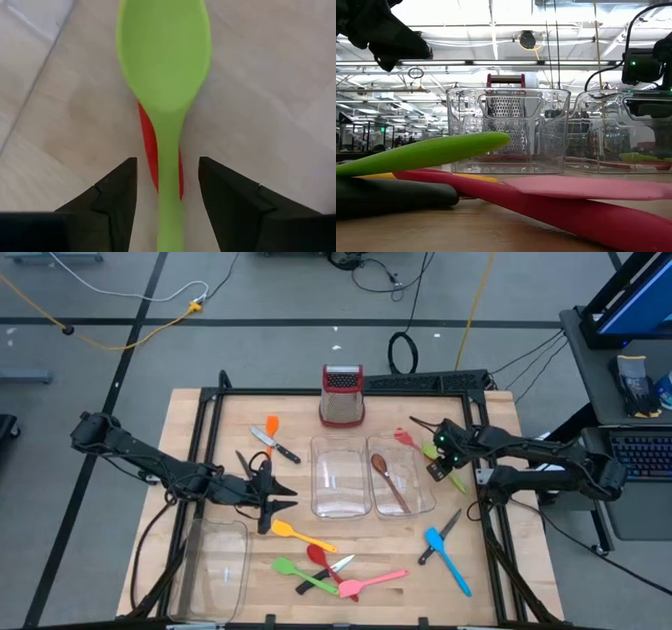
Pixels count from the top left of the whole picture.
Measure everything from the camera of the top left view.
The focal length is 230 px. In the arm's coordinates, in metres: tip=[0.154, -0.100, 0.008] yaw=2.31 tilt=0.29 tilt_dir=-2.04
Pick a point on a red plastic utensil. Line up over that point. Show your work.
Red plastic utensil: at (148, 140)
Going straight down, the gripper lands at: (167, 161)
Error right in the picture ≈ -0.010 m
Error up in the picture ≈ 0.010 m
Picture right, in the arm's axes = (cos(yaw), sin(yaw)) = (cos(2.31), sin(2.31)) = (-0.674, 0.739)
Picture up, in the arm's axes = (-sin(yaw), cos(yaw)) = (-0.739, -0.674)
Move = error right × picture right + error up × picture up = -0.010 × (-0.674, 0.739) + 0.010 × (-0.739, -0.674) = (-0.001, -0.014) m
New position = tip + move = (0.154, -0.100) + (-0.001, -0.014) = (0.153, -0.114) m
Distance to move = √((-0.001)² + (-0.014)²) = 0.014 m
Already lined up (within 0.02 m)? 0.014 < 0.02, so yes
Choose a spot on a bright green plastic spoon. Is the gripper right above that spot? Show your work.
Bright green plastic spoon: at (163, 42)
Going straight down, the gripper lands at: (167, 161)
Error right in the picture ≈ -0.003 m
Error up in the picture ≈ 0.057 m
Picture right, in the arm's axes = (cos(yaw), sin(yaw)) = (cos(2.31), sin(2.31)) = (-0.674, 0.739)
Picture up, in the arm's axes = (-sin(yaw), cos(yaw)) = (-0.739, -0.674)
Move = error right × picture right + error up × picture up = -0.003 × (-0.674, 0.739) + 0.057 × (-0.739, -0.674) = (-0.040, -0.041) m
New position = tip + move = (0.154, -0.100) + (-0.040, -0.041) = (0.114, -0.141) m
Distance to move = √((-0.040)² + (-0.041)²) = 0.057 m
Lined up (within 0.02 m)? 0.057 ≥ 0.02, so no
